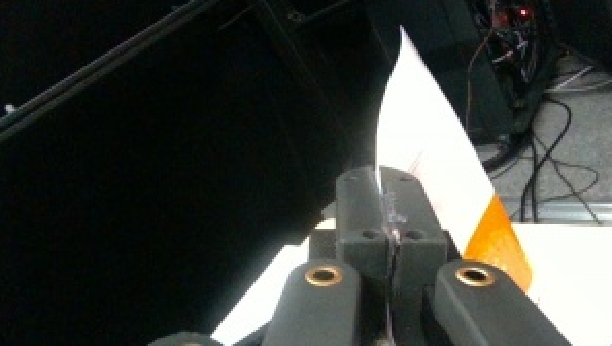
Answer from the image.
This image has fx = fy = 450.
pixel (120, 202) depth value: 1.14 meters
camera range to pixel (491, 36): 1.59 meters
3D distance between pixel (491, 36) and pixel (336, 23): 0.57 meters
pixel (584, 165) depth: 1.32 meters
